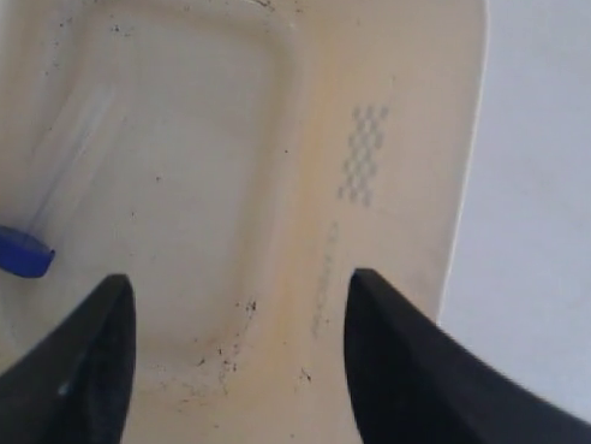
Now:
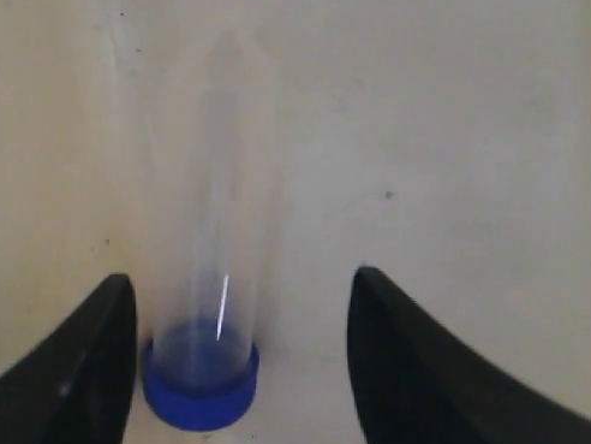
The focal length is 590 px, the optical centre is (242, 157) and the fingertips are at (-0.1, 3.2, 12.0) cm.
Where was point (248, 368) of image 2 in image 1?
[50, 254]
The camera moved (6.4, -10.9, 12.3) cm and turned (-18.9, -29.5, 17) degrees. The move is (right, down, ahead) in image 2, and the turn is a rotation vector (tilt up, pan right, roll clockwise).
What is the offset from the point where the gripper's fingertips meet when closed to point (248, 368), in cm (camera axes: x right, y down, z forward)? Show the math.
Same point in image 1: (50, 254)
Lens distortion: small
With the camera's turn undone = (50, 254) rotated by (18.9, 29.5, -17) degrees = (367, 61)
Parallax in y = 61 - 368 = -307 px
Pixels from centre = 61 - 157 = -96 px
Depth = (focal length * move down - pixels from centre * move ahead) / parallax = (590 * (-10.9) - (-96) * 12.3) / (-307) = (-6431 - (-1180.8)) / (-307) = -5250.2 / (-307) = 17.1 cm
Right of the camera = (x - centre x) * depth / focal length = (248 - 242) * 17.1 / 590 = 0.2 cm
Down from the camera = (y - centre y) * depth / focal length = (368 - 157) * 17.1 / 590 = 6.1 cm
From the fingertips = (right, down, depth) - fingertips = (0.2, 6.1, 17.1) - (-0.1, 3.2, 12.0) = (0.3, 2.9, 5.1) cm
Would closing now pinch that exact spot? no
